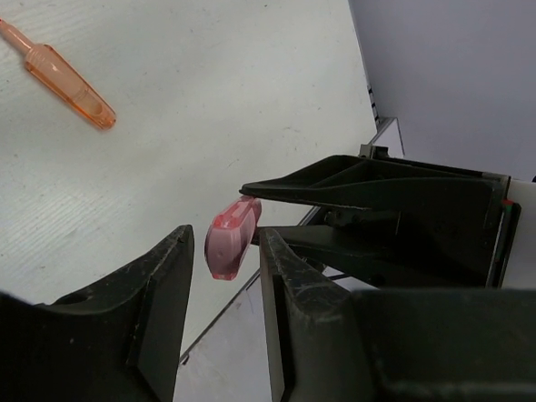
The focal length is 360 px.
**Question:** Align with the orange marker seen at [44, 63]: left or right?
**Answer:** Left!

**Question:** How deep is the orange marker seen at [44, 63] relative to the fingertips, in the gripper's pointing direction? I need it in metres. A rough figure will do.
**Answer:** It's 0.18 metres.

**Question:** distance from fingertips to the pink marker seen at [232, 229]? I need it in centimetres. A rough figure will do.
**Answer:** 1 centimetre from the fingertips.

